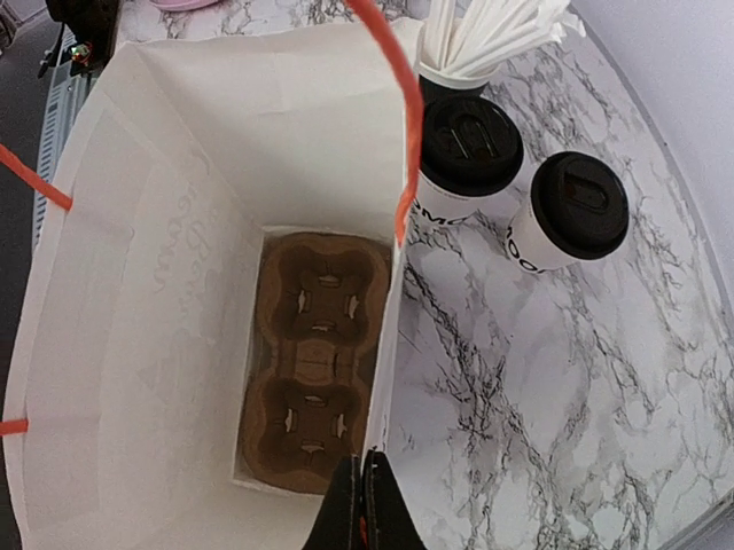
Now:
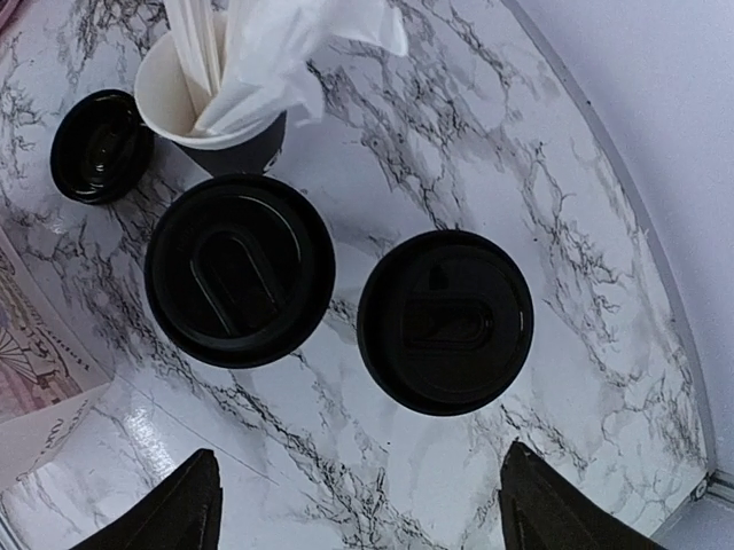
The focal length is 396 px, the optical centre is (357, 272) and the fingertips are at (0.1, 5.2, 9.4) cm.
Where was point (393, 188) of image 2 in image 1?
[533, 162]
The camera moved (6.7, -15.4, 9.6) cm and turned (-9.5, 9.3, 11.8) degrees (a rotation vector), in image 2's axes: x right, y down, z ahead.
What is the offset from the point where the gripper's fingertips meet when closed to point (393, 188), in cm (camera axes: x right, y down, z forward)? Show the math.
In image 1: (533, 162)
Lens distortion: too large to triangulate
Depth by eye: about 29.9 cm
Right of the camera = (x - centre x) * depth / focal length = (393 - 357) * 29.9 / 396 = 2.7 cm
Down from the camera = (y - centre y) * depth / focal length = (188 - 272) * 29.9 / 396 = -6.3 cm
From the fingertips = (right, down, depth) - fingertips = (2.7, -6.3, 29.9) - (0.1, 5.2, 9.4) = (2.6, -11.5, 20.5) cm
If I closed now, would that point be between the fingertips? no
